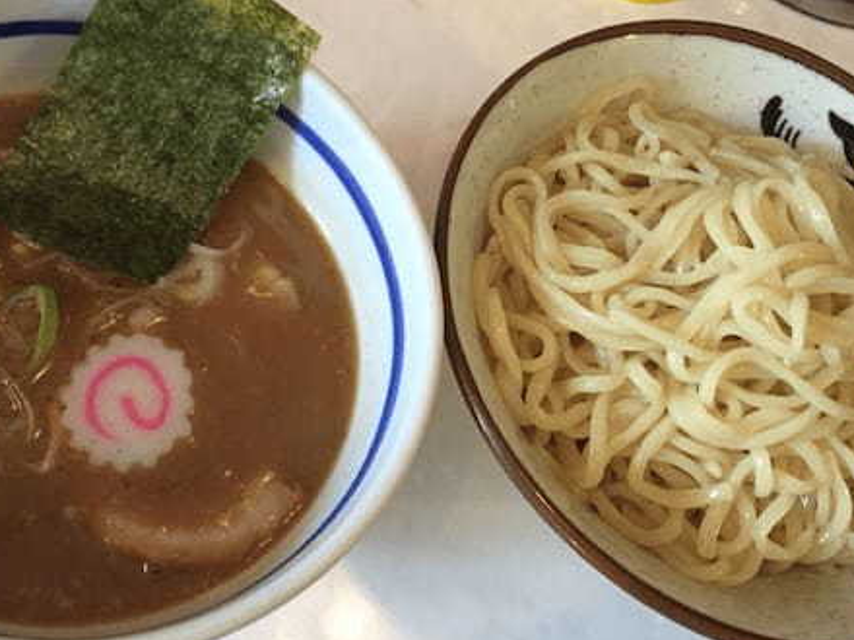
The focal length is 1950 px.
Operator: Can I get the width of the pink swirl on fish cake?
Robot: 0.036 meters
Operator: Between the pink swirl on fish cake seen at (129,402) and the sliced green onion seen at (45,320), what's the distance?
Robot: 0.031 meters
